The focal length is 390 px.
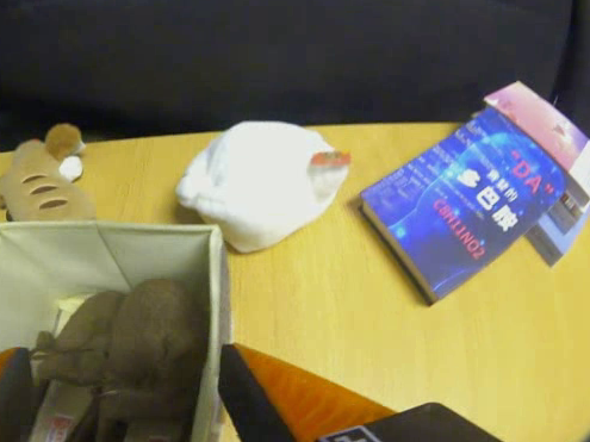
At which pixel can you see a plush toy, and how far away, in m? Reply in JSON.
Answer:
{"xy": [42, 185], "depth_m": 0.420}

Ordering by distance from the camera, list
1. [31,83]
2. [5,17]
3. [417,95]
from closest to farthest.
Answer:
1. [5,17]
2. [31,83]
3. [417,95]

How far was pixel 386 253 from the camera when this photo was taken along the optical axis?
47.9 cm

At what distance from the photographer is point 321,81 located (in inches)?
24.49

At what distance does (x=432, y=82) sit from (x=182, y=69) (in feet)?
1.542

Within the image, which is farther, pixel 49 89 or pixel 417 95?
pixel 417 95

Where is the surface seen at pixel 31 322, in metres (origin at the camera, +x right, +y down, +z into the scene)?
(-0.225, 0.111, 0.281)

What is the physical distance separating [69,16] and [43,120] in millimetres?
243

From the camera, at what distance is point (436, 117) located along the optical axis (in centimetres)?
75.7

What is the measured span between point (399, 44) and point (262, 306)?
1.739ft

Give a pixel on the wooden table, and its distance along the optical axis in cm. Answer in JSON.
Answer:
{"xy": [426, 330], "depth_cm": 41.5}

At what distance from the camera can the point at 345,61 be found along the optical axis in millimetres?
603

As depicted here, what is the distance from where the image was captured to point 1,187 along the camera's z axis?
1.393 feet

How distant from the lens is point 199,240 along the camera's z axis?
0.268m

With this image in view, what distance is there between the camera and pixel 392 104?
70.1 centimetres

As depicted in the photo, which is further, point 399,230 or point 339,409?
point 399,230

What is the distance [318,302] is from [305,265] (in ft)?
0.180

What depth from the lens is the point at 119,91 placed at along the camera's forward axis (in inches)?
21.26

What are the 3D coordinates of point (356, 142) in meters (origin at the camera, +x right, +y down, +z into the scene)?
(0.105, -0.136, 0.609)
